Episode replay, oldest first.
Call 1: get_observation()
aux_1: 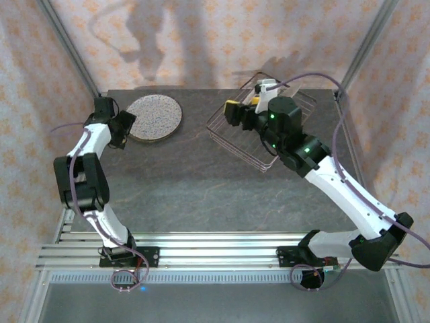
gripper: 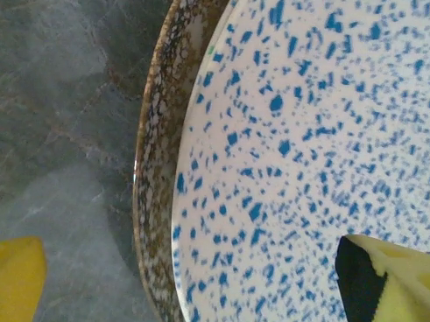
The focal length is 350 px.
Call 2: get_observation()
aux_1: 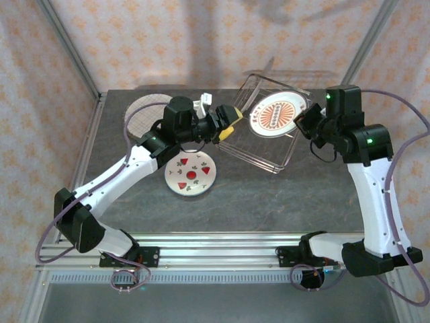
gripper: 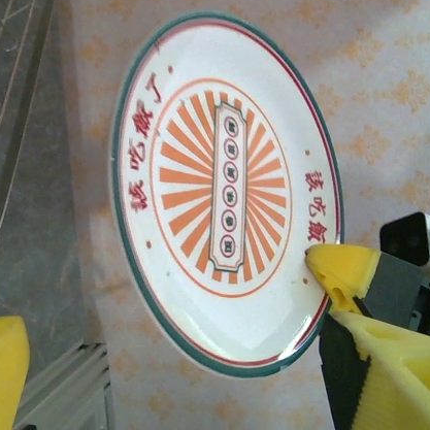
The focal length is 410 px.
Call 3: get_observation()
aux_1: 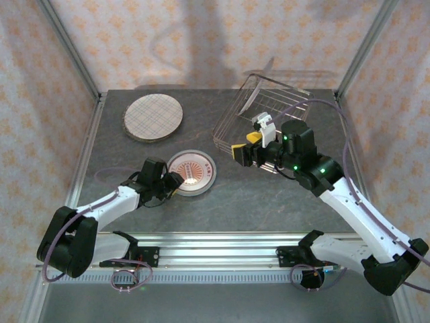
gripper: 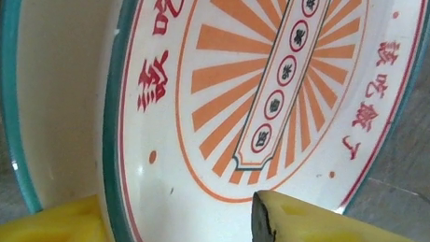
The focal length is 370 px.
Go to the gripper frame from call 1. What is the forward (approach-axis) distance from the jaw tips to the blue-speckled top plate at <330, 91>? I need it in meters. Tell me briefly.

Approximately 0.063 m.

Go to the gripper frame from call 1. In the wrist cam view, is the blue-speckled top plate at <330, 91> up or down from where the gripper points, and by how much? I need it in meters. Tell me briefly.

It's 0.024 m up.

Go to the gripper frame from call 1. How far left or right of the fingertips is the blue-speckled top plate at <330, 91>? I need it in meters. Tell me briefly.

0.056 m right, more or less.

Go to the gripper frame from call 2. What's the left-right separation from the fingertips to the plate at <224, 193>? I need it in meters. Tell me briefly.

Maybe 0.023 m right.

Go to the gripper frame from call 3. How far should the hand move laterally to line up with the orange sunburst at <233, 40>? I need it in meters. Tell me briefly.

My estimate is 0.013 m right.

